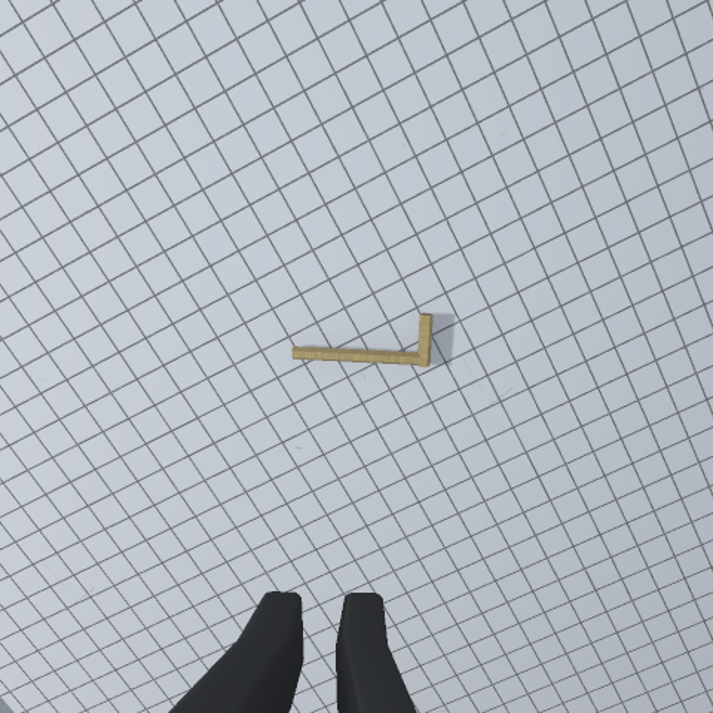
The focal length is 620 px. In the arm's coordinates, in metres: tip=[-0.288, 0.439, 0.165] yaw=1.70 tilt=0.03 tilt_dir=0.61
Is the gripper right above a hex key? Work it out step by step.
Hex key: pixel (376, 355)
Going straight down, the gripper lands at: (375, 370)
Error right in the picture ≈ 0.001 m
Error up in the picture ≈ 0.011 m
Picture right, in the arm's axes = (cos(yaw), sin(yaw)) = (cos(1.70), sin(1.70)) = (-0.129, 0.992)
Picture up, in the arm's axes = (-sin(yaw), cos(yaw)) = (-0.992, -0.129)
Move = error right × picture right + error up × picture up = 0.001 × (-0.129, 0.992) + 0.011 × (-0.992, -0.129) = (-0.011, 0.000) m
Target = tip + move = (-0.288, 0.439) + (-0.011, 0.000) = (-0.299, 0.439) m
Length of the move = √((-0.011)² + 0.000²) = 0.011 m
Lined up (within 0.02 m)? 0.011 < 0.02, so yes
